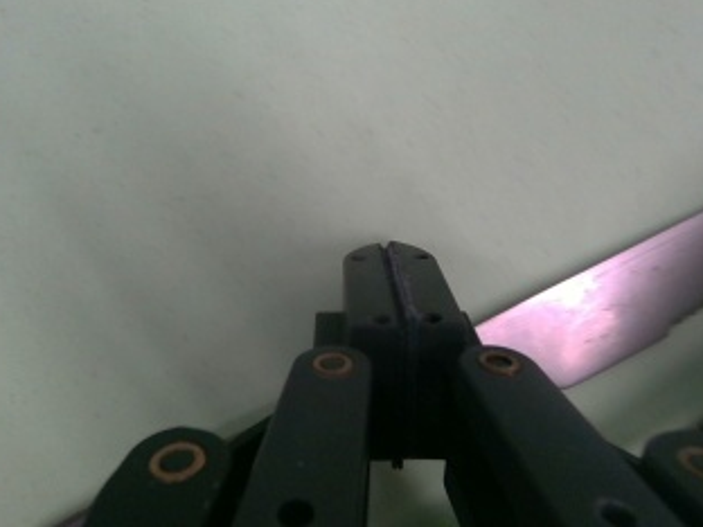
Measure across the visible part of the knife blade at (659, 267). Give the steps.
Actual size ≈ 1.8 cm
Opposite edges: (645, 238), (684, 317)
Size in pixels = √((684 − 645)² + (317 − 238)²) = 88 px
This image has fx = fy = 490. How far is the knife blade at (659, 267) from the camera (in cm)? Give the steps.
Distance = focal length × actual size ÷ size in pixels = 490 × 1.8 ÷ 88 = 10.0 cm
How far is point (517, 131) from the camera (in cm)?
10.5
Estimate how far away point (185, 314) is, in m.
0.11
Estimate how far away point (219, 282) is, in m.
0.11
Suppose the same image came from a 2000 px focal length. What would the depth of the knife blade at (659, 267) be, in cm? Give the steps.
Distance = focal length × actual size ÷ size in pixels = 2000 × 1.8 ÷ 88 = 40.9 cm
